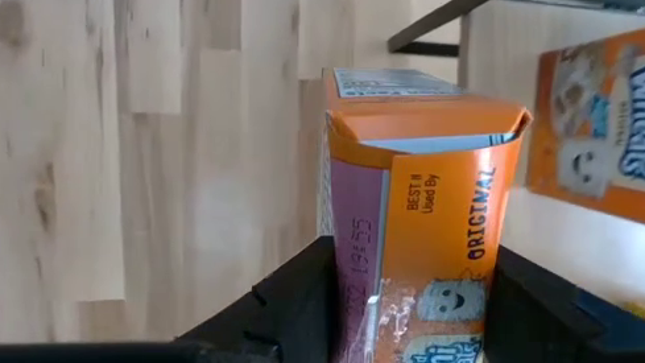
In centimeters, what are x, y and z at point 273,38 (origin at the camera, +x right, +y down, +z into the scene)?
(-3.7, -11.0, 33.5)

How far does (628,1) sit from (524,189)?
0.100 m

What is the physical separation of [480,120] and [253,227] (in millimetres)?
294

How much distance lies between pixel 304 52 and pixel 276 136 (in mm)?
70

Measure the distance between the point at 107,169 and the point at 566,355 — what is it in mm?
339

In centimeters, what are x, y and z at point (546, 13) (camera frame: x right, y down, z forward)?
(11.5, -8.6, 20.7)

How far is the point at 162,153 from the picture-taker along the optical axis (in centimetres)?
33.8

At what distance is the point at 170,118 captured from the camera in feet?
1.098

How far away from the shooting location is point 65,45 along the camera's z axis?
319mm

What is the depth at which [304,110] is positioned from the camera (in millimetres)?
346

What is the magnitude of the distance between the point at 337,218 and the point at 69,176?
311mm

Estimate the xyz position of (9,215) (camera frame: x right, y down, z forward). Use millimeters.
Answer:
(-225, 25, 331)

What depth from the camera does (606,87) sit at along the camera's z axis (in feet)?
0.542

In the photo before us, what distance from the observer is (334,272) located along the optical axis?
9.5cm

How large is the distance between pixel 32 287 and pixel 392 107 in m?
0.357

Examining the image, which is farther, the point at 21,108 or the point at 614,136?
the point at 21,108

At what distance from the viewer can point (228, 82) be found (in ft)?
1.102

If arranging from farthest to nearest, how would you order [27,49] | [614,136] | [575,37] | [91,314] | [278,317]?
[91,314], [27,49], [575,37], [614,136], [278,317]

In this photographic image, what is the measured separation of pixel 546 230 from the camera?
0.225 meters

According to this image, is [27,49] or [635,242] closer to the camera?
[635,242]

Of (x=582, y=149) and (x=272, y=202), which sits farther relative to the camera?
(x=272, y=202)

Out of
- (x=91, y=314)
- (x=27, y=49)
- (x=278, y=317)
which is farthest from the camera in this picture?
(x=91, y=314)

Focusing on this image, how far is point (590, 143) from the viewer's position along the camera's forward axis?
0.173 meters
